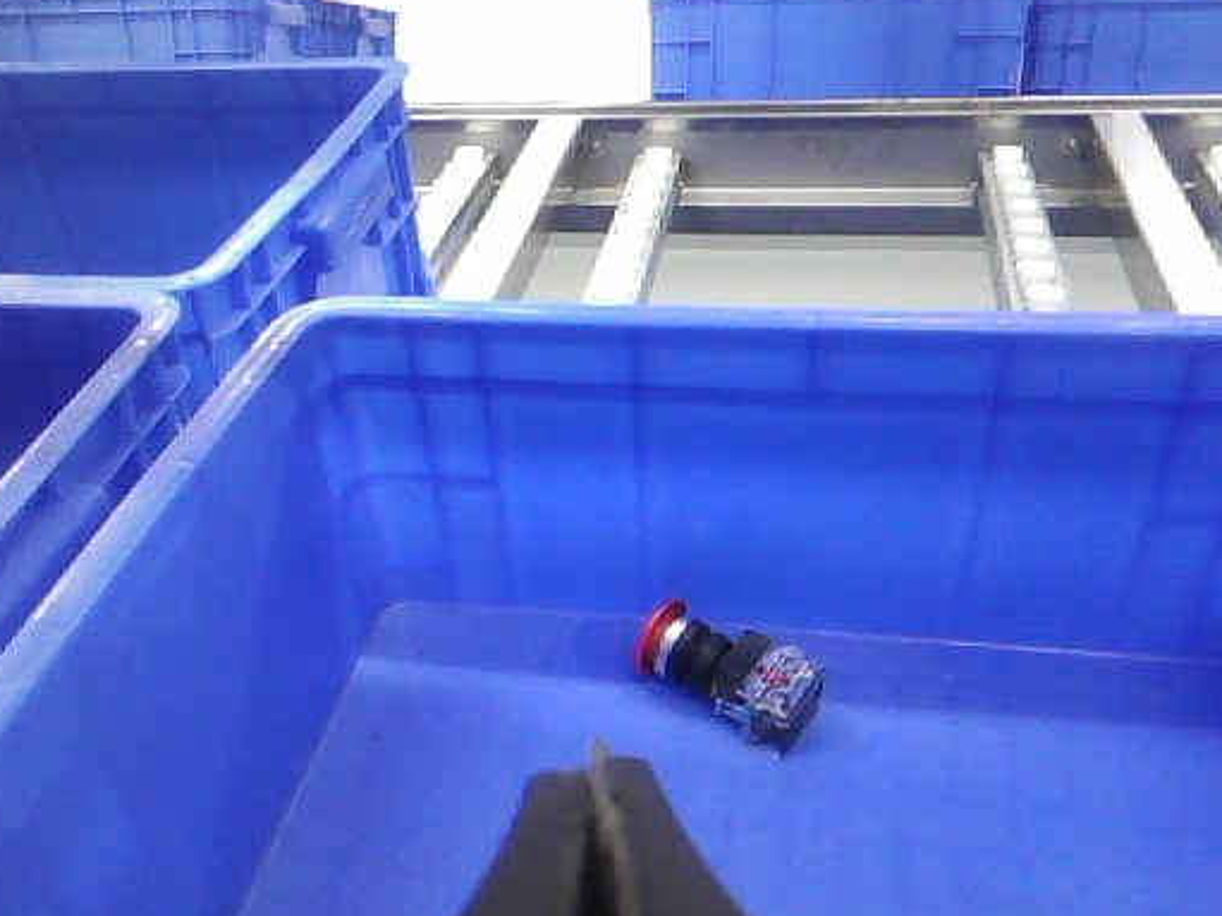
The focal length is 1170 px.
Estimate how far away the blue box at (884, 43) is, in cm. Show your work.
True span ≈ 41.2 cm
Endpoints: (654, 43), (1022, 43)
Apparent span = 1022 - 654 = 368 px
Depth = focal length × true span / apparent span = 1170 × 41.2 / 368 = 131.0 cm
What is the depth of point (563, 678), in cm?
53.0
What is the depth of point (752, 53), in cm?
138.3
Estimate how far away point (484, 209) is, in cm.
105.2
